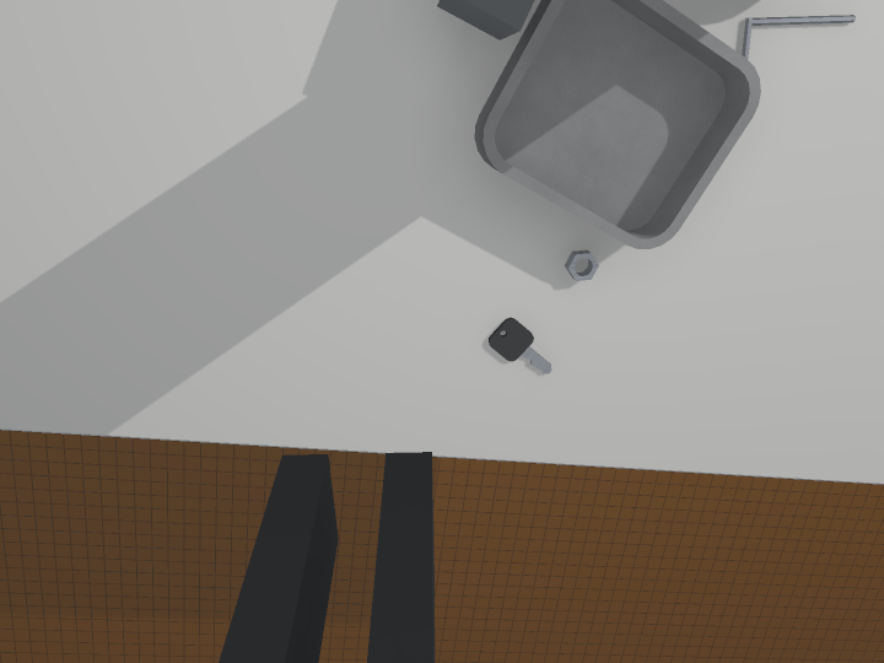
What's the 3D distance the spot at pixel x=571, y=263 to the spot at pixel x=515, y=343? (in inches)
2 inches.

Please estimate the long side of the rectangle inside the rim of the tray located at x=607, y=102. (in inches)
4 inches.

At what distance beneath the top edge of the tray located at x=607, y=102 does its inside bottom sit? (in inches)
1 inch.

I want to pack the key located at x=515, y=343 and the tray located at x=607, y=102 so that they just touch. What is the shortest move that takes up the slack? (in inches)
3 inches.

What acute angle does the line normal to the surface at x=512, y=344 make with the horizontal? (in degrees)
90 deg.

